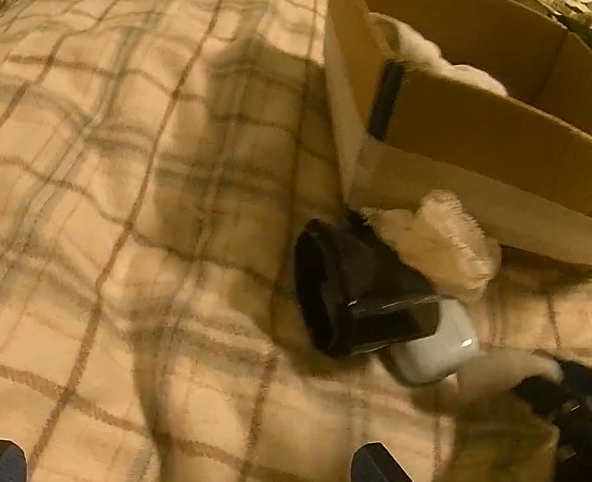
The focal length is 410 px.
More than 10 cm between the camera and the spot at pixel 495,372?
a) Yes
b) No
a
Tell me the distance between the spot at pixel 452,379 and the spot at pixel 495,372.
a) 2.5 cm
b) 5.4 cm
c) 3.7 cm
a
please estimate depth for the spot at pixel 166,441
a) 6.6 cm
b) 13.6 cm
c) 28.3 cm
d) 3.2 cm
b
Who is nearer to the camera, the spot at pixel 255,318 or the spot at pixel 272,245?
a) the spot at pixel 272,245
b) the spot at pixel 255,318
b
